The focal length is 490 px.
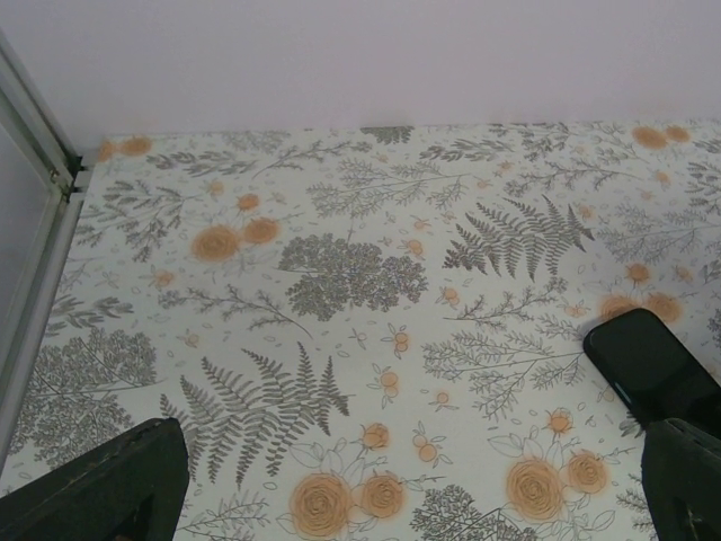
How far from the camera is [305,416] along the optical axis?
14.09 inches

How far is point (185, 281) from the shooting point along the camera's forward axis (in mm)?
424

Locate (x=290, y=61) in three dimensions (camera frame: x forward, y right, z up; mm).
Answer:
(476, -67, 201)

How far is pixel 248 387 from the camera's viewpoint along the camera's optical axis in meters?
0.371

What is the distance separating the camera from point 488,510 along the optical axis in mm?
320

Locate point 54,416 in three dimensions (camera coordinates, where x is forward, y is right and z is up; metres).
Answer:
(0.359, -0.213, -0.102)

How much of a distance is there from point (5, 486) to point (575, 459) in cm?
38.1

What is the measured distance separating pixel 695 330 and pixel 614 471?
157 millimetres

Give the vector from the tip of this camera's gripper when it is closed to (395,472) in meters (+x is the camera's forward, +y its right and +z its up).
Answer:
(0.240, 0.014, -0.105)

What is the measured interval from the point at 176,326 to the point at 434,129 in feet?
1.104

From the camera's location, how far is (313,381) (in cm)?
37.4

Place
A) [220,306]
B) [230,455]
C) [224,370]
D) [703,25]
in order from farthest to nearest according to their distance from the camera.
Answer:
[703,25]
[220,306]
[224,370]
[230,455]

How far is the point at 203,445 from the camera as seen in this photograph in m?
0.347

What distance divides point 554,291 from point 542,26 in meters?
0.261

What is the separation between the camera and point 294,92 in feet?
1.652

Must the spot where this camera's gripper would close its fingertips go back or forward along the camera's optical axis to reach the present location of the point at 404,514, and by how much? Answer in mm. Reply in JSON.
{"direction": "forward", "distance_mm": 225}

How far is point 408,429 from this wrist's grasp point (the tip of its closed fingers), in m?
0.270

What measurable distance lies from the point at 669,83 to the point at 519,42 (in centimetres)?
20.2

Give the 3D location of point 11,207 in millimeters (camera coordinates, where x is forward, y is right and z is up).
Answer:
(467, -313, 56)

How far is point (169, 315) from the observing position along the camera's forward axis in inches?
16.00

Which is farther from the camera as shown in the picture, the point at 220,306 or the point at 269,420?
the point at 220,306

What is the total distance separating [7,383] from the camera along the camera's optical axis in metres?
0.385

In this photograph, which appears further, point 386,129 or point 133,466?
point 386,129

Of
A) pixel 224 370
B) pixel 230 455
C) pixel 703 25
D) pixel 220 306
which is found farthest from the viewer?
pixel 703 25

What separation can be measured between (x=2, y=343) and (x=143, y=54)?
0.274 meters

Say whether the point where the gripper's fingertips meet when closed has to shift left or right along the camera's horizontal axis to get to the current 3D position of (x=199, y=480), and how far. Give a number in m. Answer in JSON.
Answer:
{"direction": "left", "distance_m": 0.117}

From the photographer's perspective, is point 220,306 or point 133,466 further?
point 220,306
